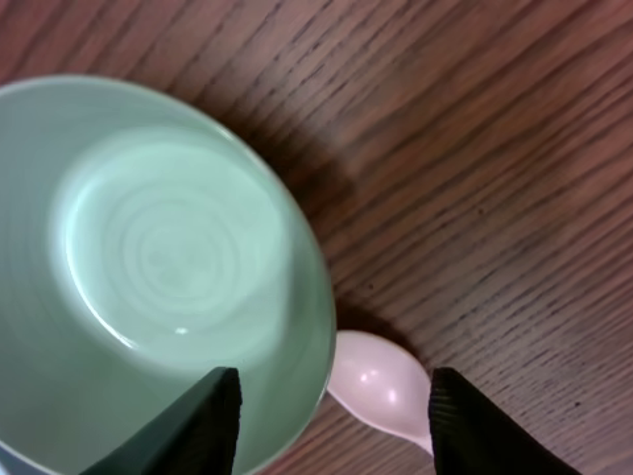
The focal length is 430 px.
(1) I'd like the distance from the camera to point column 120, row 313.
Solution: 6.6 in
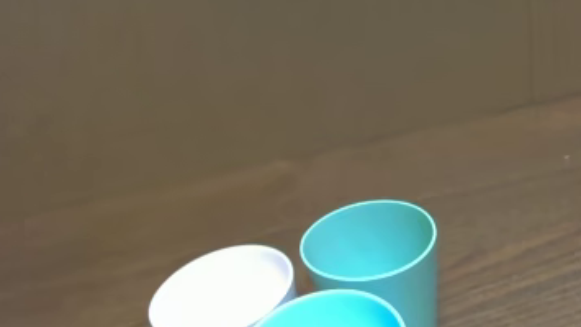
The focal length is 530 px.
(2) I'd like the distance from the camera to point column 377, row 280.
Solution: 10.1 in
